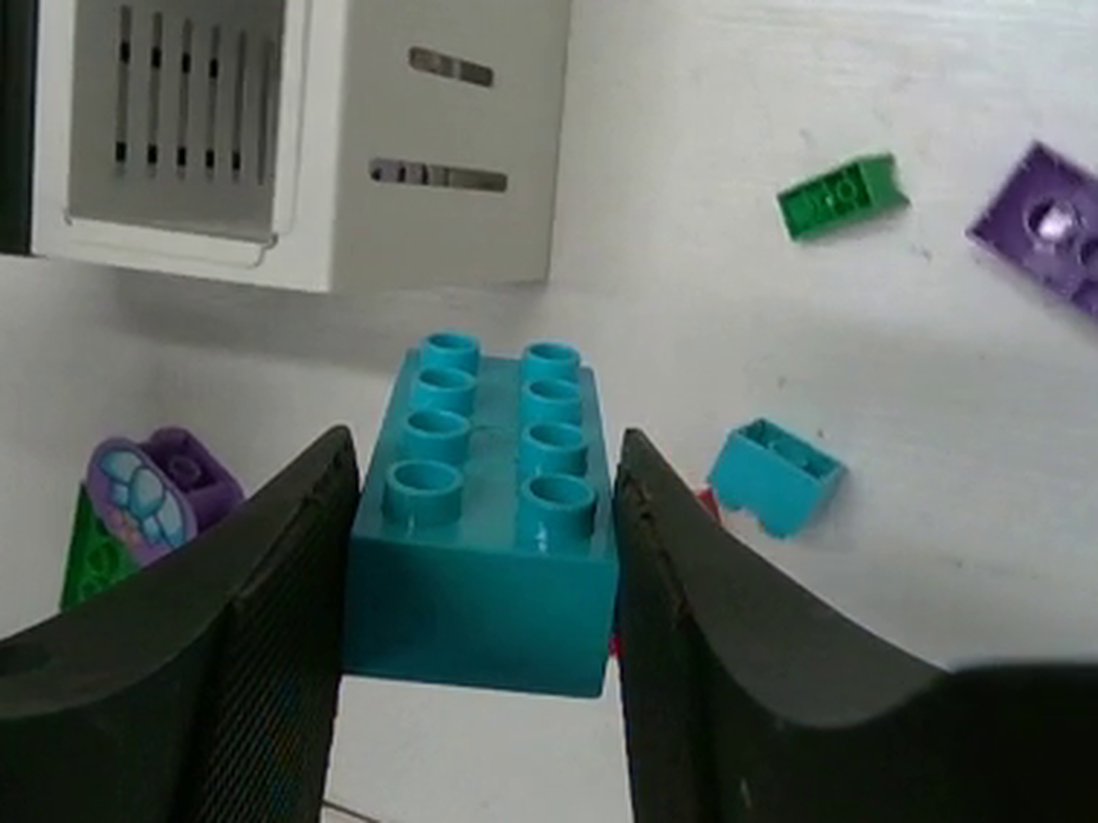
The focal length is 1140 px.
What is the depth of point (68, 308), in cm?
50.8
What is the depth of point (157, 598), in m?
0.09
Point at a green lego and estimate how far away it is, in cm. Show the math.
Location: (853, 195)
Opposite edges: (782, 216), (892, 179)
Size in pixels = √((892 - 782)² + (216 - 179)²) = 116 px
Physical size ≈ 3.5 cm
Distance = focal length · physical size / size in pixels = 1140 · 3.5 / 116 = 34.4 cm
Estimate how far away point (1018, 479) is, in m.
0.33
